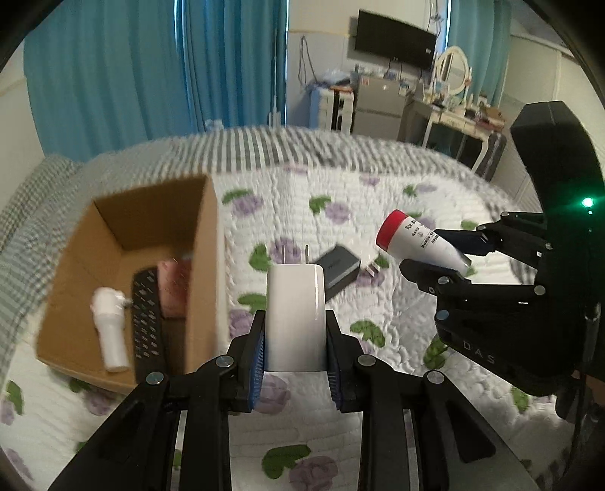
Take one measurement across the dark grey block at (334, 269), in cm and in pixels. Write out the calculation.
Physical size ≈ 4.9 cm
Opposite edges: (322, 254), (347, 285)
Size in the image = √((347 - 322)² + (285 - 254)²) = 40 px
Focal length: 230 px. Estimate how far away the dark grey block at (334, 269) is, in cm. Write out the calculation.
Distance from the camera = focal length · physical size / size in the image = 230 · 4.9 / 40 = 28.2 cm
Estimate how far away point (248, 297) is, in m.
0.265
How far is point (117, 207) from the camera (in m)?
0.235
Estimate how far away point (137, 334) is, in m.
0.206
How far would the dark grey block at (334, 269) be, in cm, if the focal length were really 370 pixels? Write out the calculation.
Distance from the camera = focal length · physical size / size in the image = 370 · 4.9 / 40 = 45.3 cm
